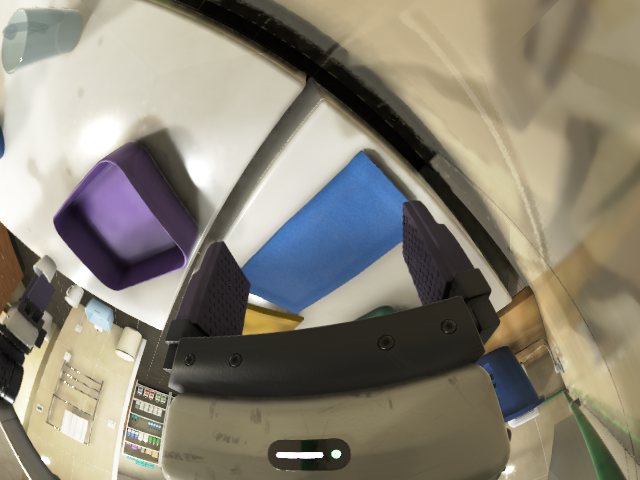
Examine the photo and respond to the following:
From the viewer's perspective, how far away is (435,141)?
0.32m

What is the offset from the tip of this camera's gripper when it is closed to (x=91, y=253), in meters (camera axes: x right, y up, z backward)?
(-0.342, -0.016, -0.117)

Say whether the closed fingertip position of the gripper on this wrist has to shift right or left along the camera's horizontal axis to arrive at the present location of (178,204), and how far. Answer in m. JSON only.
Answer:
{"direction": "left", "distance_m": 0.154}

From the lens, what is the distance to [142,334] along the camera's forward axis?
2209 millimetres

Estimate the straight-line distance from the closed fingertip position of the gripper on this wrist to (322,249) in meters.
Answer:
0.16

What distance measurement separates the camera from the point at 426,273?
94 mm

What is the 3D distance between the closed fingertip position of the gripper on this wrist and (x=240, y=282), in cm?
4.9

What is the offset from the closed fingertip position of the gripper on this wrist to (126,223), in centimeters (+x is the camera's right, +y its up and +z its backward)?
(-25.7, 2.7, -11.9)

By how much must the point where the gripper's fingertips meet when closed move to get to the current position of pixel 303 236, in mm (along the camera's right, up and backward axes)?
(-17, 8, -141)

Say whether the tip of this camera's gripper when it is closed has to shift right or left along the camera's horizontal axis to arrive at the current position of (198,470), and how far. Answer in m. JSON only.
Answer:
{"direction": "left", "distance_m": 0.029}

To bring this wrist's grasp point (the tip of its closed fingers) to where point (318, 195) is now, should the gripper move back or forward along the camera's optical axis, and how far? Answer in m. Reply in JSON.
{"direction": "forward", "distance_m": 0.111}

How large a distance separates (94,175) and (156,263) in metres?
0.14

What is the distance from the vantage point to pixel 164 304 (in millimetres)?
371

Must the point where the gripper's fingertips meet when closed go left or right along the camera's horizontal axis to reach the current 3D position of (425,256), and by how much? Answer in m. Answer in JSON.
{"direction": "right", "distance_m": 0.045}

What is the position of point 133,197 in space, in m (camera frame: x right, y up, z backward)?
(-0.225, 0.051, -0.228)

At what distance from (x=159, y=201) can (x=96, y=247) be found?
19.8 centimetres

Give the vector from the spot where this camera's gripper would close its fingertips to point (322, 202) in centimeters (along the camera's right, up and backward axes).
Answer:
(0.4, 4.2, -11.1)

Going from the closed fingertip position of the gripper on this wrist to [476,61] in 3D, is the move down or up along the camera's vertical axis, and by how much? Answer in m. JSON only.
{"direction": "up", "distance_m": 0.072}

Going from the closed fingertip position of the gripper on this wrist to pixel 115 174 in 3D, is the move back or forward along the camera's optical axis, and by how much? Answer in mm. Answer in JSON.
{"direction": "forward", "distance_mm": 74}

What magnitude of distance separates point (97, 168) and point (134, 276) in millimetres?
172
